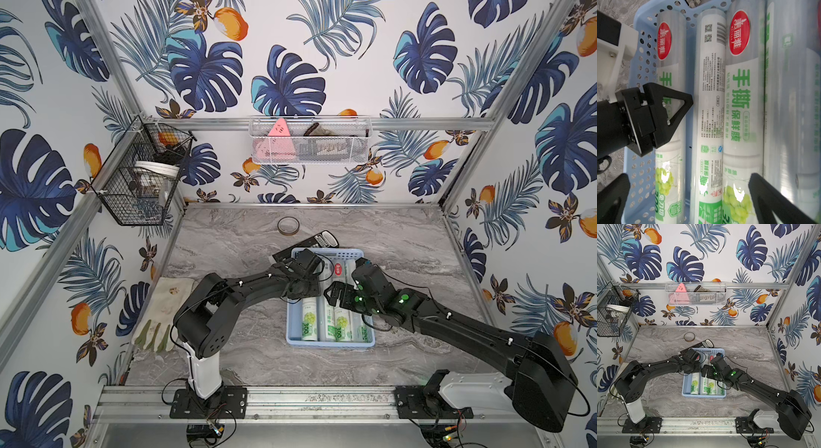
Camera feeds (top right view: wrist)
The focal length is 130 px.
**whats the distance gripper tips -> the basket located at (642, 172)
Use cm. Digits only.**
17.1

